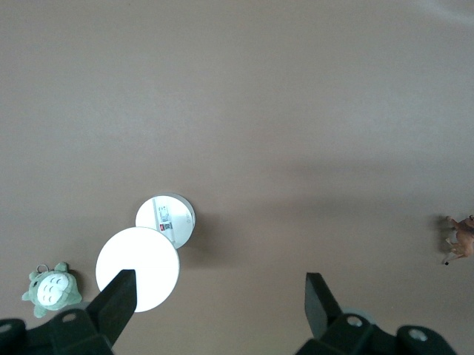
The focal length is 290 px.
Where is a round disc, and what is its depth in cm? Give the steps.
Position in the image: (141, 249)
Edge pixels: (103, 246), (173, 287)
Span in pixels = sqrt((173 - 103)^2 + (287 - 246)^2) = 81 px
Real span: about 11.5 cm
Distance from the camera = focal length * real span / span in pixels = 290 * 11.5 / 81 = 41.2 cm
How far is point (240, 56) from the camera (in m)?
0.577
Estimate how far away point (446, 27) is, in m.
0.578
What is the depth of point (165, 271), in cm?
40.8
